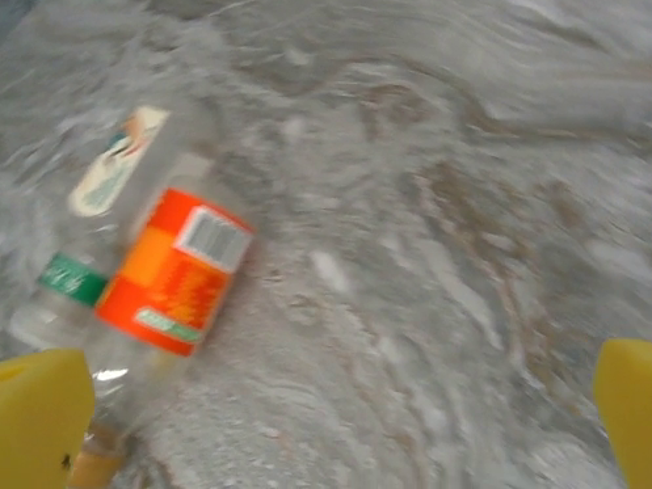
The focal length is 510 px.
- How far does the orange-label bottle extend at its longest?
- I'd say 0.075 m.
- In the real world, how wide is the orange-label bottle?
- Somewhere near 0.053 m.
- What's the depth to the orange-label bottle?
- It's 0.255 m away.
